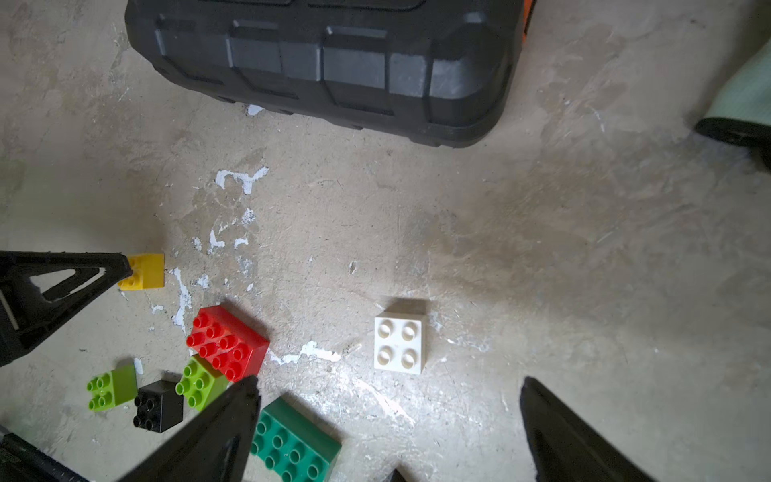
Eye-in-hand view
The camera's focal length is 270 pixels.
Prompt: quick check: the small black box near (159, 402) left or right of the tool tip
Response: Left

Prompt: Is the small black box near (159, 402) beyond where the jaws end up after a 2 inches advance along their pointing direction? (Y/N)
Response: Y

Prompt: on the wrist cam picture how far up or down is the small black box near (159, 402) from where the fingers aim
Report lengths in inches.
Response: 5.5 inches down

